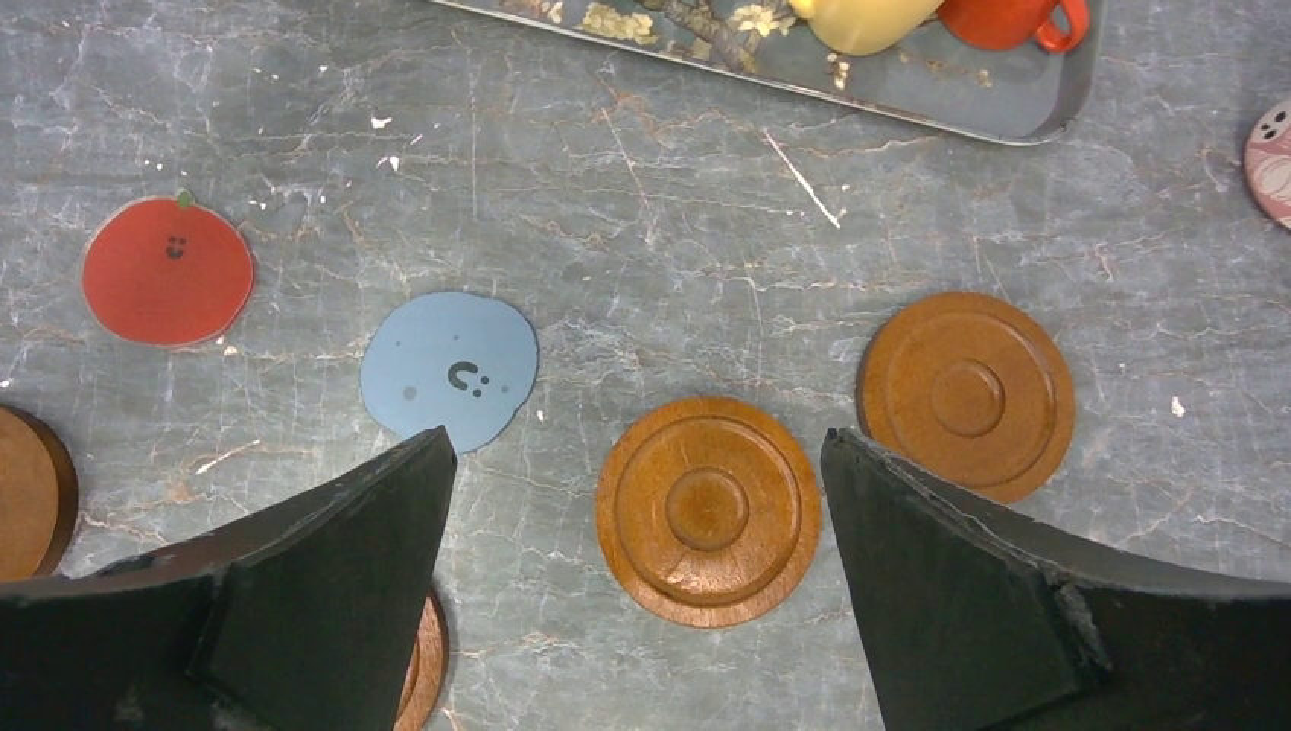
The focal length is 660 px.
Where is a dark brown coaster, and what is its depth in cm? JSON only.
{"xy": [38, 472], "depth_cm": 31.2}
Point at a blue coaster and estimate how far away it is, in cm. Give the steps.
Location: (449, 358)
Edge pixels: (367, 347), (531, 390)
Apparent size = √((531 − 367)² + (390 − 347)²) = 170 px
True size ≈ 8.6 cm
Depth = focal length × true size ÷ apparent size = 660 × 8.6 ÷ 170 = 33.4 cm
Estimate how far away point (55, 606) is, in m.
0.050
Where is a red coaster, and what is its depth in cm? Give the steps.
Location: (168, 274)
Edge pixels: (121, 337), (212, 212)
Apparent size = √((212 − 121)² + (337 − 212)²) = 155 px
True size ≈ 7.8 cm
Depth = focal length × true size ÷ apparent size = 660 × 7.8 ÷ 155 = 33.2 cm
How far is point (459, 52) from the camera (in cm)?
36.4
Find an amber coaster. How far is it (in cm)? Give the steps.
Location: (705, 491)
Edge pixels: (708, 398), (708, 626)
Apparent size = 626 − 398 = 228 px
True size ≈ 10.8 cm
Depth = focal length × true size ÷ apparent size = 660 × 10.8 ÷ 228 = 31.3 cm
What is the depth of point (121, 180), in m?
0.347
